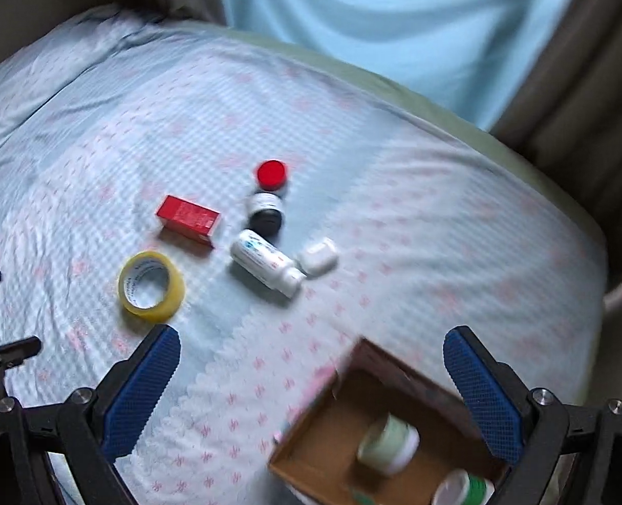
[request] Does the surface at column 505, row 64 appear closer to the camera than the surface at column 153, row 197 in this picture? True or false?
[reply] false
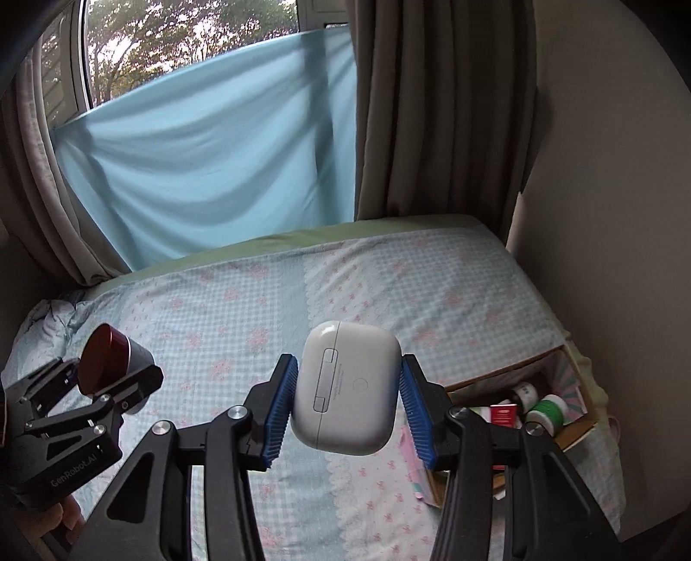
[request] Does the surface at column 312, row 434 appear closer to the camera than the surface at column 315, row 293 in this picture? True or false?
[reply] true
